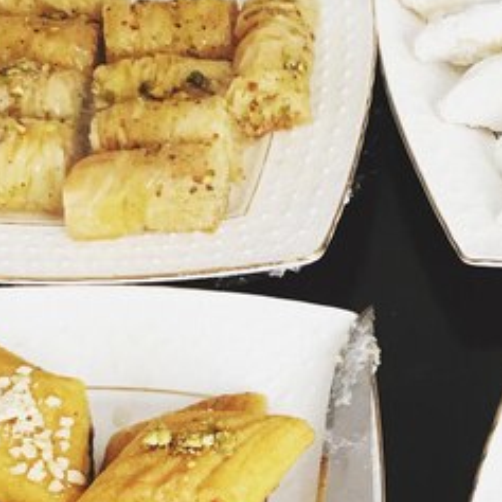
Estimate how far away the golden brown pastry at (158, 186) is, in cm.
64.3
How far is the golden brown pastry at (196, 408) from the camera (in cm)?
56.5
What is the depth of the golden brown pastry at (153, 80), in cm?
69.7
